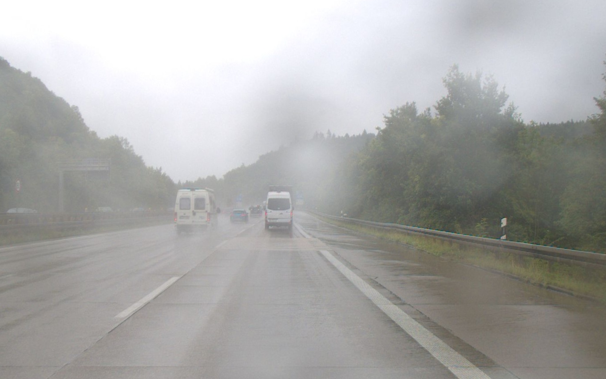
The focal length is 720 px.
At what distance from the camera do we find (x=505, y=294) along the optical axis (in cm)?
1922

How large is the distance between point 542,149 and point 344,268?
117 ft

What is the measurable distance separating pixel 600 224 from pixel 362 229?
83.8 ft

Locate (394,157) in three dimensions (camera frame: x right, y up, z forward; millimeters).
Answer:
(7605, 2540, 59632)

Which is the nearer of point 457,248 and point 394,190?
point 457,248

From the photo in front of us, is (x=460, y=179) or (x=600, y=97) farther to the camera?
(x=460, y=179)

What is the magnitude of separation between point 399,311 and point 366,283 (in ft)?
13.8

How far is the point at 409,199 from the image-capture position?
5285 cm

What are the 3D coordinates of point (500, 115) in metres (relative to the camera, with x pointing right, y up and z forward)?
(11.53, 4.11, 42.06)

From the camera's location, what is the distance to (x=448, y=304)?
37.6 ft

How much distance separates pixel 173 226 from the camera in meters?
37.2

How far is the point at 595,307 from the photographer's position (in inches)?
500

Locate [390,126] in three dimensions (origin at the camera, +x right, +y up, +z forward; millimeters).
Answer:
(7728, 5292, 63854)

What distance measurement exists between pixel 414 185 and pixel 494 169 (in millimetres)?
9405

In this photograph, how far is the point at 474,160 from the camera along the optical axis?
138 feet

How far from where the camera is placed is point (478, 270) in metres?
19.8

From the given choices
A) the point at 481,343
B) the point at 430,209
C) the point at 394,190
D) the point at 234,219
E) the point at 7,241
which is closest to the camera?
the point at 481,343

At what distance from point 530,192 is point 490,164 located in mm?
9026

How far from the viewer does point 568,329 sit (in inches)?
349

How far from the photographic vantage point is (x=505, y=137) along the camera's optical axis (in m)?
46.7

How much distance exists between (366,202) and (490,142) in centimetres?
3802

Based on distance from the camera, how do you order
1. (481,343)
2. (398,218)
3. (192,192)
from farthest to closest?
(398,218) → (192,192) → (481,343)

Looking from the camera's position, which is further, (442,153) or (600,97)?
(442,153)
